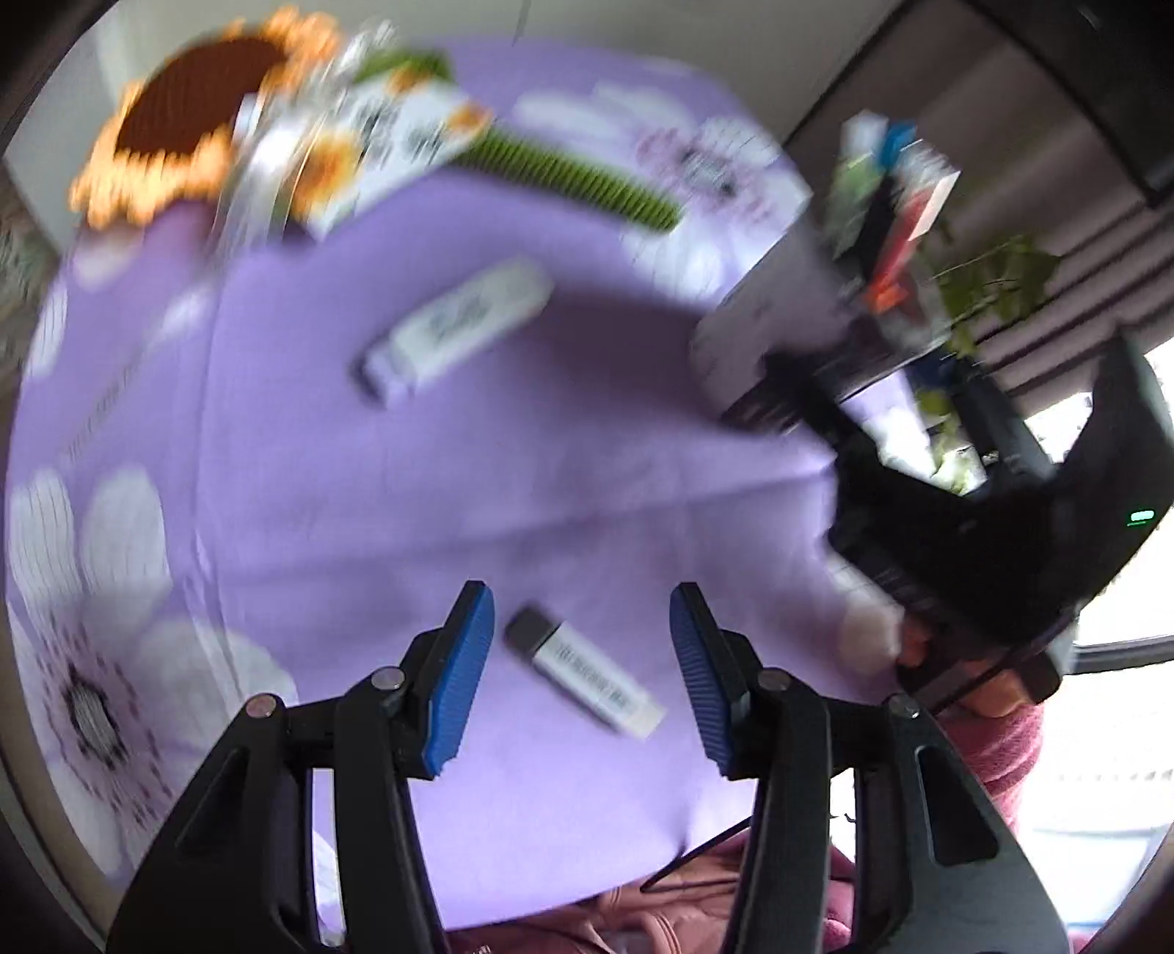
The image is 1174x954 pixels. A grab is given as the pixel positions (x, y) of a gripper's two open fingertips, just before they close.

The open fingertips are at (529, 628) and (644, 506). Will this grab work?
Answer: No

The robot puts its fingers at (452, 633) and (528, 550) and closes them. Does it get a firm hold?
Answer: No

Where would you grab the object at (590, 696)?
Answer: [[562, 724], [631, 643]]

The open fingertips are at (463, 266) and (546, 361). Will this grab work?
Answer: Yes

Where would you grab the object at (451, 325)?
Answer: [[430, 297], [495, 374]]

